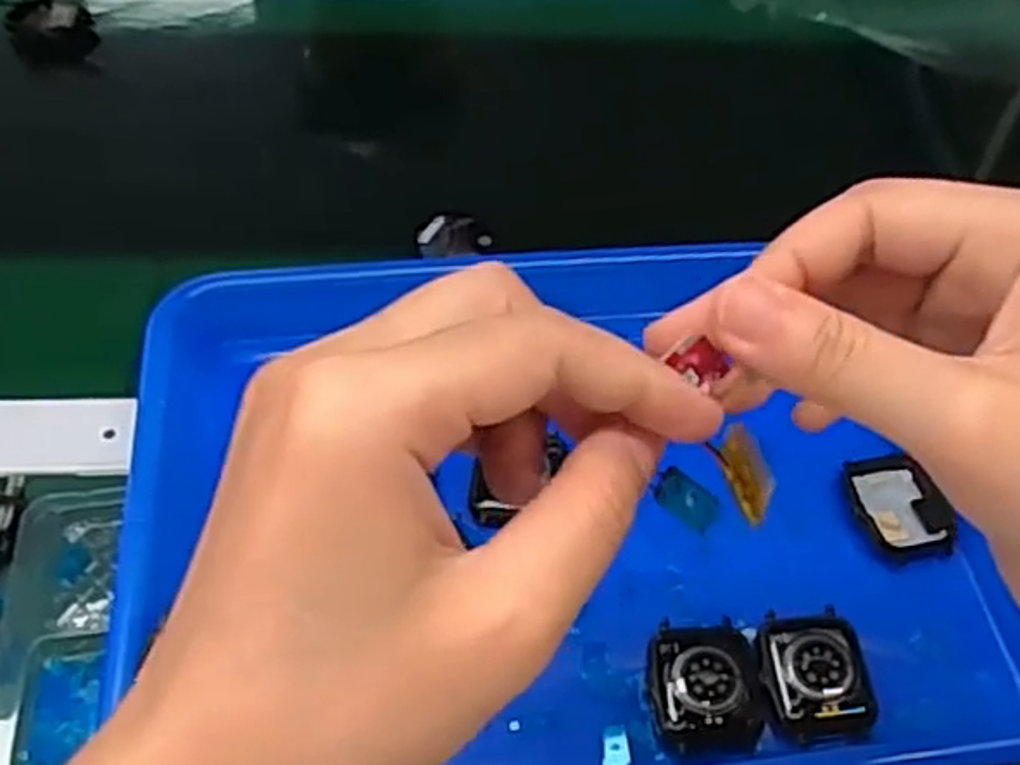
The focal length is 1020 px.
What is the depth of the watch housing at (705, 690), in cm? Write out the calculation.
Edges: (705, 627), (705, 756)
Real span ≈ 4.4 cm
Span in the image = 756 - 627 = 129 px
Distance = focal length * real span / span in the image = 1020 * 4.4 / 129 = 34.8 cm
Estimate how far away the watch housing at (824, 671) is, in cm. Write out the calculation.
Edges: (819, 615), (819, 743)
Real span ≈ 4.4 cm
Span in the image = 743 - 615 = 128 px
Distance = focal length * real span / span in the image = 1020 * 4.4 / 128 = 35.1 cm
